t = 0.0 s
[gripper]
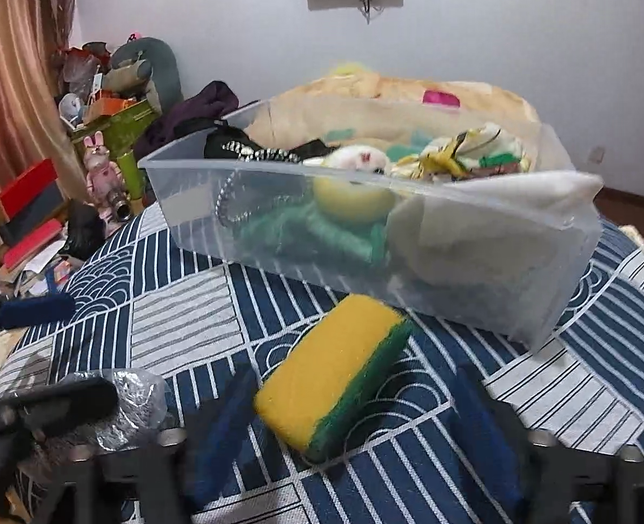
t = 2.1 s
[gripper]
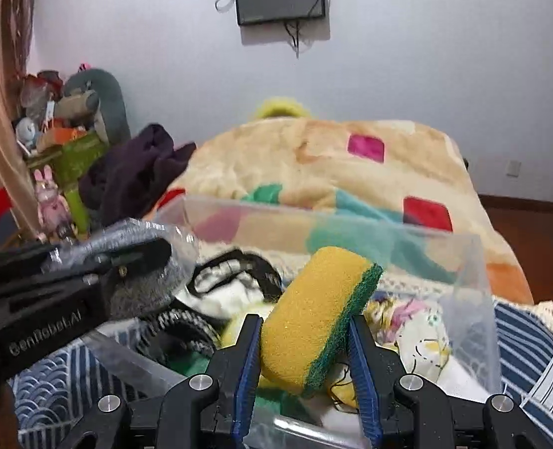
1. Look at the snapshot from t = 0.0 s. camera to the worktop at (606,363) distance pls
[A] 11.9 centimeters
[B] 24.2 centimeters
A
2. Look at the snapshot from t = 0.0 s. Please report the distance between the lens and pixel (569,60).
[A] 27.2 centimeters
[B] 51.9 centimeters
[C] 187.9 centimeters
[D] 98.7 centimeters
D
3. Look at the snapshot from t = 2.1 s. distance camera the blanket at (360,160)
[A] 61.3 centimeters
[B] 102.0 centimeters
A
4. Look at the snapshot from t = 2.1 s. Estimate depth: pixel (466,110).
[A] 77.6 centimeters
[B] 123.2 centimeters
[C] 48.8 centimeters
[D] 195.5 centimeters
B
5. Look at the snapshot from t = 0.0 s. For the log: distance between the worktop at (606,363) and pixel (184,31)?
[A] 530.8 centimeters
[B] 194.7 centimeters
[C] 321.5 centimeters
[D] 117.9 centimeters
B
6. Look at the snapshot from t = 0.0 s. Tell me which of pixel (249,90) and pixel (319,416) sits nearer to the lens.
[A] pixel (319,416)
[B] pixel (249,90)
A
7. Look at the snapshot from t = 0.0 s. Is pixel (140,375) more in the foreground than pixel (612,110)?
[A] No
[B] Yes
B
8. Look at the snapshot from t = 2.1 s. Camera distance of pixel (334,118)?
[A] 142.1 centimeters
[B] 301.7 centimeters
A
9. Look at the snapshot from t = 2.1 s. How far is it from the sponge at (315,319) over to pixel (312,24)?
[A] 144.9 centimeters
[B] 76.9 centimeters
A
